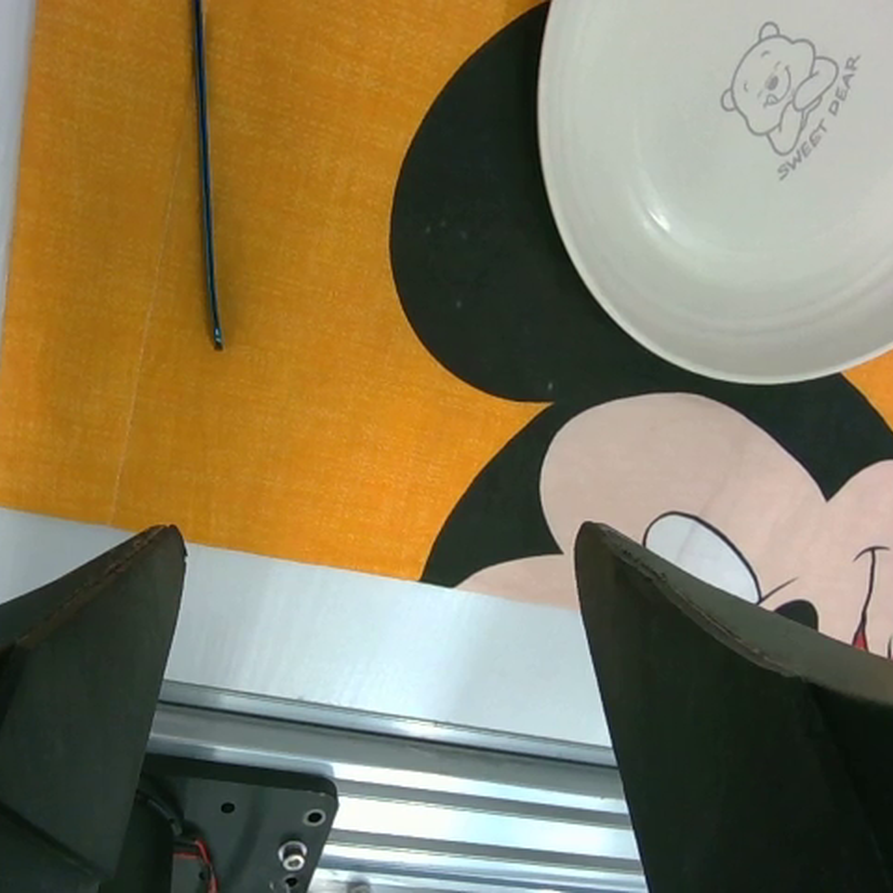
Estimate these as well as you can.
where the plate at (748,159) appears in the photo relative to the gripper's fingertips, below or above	above
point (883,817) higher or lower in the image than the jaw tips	lower
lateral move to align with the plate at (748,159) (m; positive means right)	0.132
